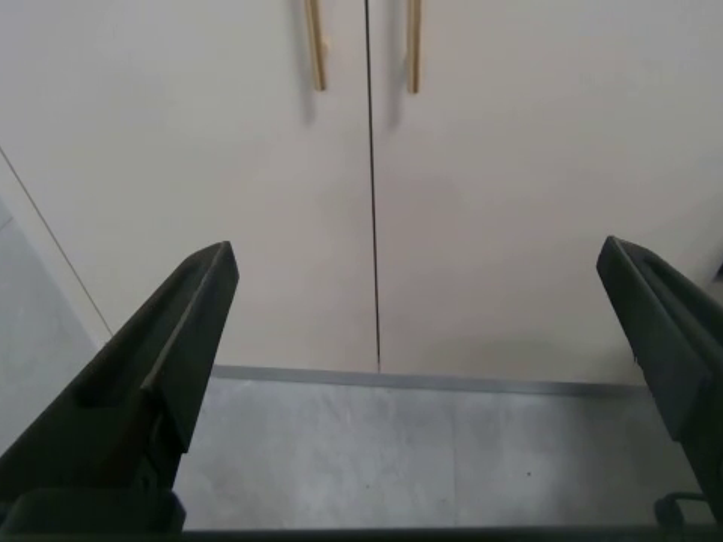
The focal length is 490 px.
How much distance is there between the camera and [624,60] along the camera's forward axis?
0.407 meters

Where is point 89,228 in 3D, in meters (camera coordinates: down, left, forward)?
(-0.052, 0.327, 0.600)

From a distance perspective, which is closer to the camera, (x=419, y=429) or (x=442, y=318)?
(x=442, y=318)

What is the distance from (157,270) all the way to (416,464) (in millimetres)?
484

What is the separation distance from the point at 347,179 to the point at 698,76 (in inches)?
13.12

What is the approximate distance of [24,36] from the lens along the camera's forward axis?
1.465ft

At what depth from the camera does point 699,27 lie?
0.383m

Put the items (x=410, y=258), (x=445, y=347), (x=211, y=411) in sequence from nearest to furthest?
(x=410, y=258)
(x=445, y=347)
(x=211, y=411)

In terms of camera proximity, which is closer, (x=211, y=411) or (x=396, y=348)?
(x=396, y=348)

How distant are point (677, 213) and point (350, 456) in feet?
1.904

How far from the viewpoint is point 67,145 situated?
0.522 metres

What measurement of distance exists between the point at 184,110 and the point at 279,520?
571mm

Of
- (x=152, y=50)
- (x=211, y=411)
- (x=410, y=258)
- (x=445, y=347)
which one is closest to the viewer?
(x=152, y=50)

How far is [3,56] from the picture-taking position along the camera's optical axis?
46.1 centimetres

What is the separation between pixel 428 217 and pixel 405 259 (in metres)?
0.068

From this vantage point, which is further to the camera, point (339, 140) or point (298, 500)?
point (298, 500)

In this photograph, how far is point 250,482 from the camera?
2.485ft

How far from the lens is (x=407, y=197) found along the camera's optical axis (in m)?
0.527

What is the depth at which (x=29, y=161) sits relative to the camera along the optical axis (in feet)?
1.773

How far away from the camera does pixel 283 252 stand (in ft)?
1.964

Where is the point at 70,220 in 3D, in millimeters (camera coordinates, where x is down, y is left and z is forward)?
(-60, 346, 593)

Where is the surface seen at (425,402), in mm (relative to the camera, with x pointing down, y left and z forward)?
(233, -112, 858)

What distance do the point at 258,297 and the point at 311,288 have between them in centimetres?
7.6
